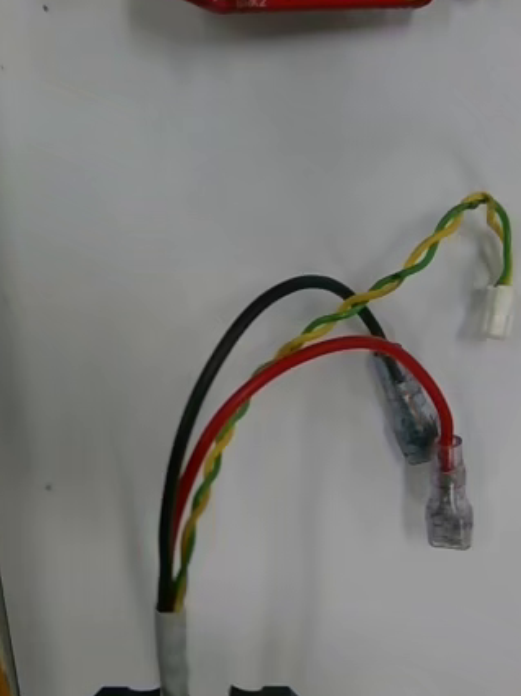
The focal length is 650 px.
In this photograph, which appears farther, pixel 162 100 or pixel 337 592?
pixel 337 592

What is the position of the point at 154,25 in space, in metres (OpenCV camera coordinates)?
(-0.015, -0.046, 0.095)

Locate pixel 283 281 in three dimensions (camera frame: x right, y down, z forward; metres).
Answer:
(0.004, -0.011, 0.108)

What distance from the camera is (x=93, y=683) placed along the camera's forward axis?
5.20 inches

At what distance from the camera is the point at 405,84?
100mm

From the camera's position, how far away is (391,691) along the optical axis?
139 millimetres

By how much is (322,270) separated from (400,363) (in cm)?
2.0

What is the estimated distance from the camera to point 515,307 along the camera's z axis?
11.4cm

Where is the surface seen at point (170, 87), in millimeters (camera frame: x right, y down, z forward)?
(-13, -39, 97)

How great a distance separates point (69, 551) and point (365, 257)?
7.8cm

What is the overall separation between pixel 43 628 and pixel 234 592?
41 millimetres

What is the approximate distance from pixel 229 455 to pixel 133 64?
0.066 metres

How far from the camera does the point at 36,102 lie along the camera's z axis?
0.316 ft

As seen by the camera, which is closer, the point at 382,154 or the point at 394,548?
the point at 382,154

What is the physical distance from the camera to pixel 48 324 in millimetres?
107

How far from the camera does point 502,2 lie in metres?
0.098

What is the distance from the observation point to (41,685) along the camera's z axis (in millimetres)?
131

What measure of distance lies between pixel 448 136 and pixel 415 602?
3.49 inches

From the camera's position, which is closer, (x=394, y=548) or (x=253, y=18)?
(x=253, y=18)

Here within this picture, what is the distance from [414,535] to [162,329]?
0.208ft

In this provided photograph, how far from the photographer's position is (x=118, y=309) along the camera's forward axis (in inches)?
4.20
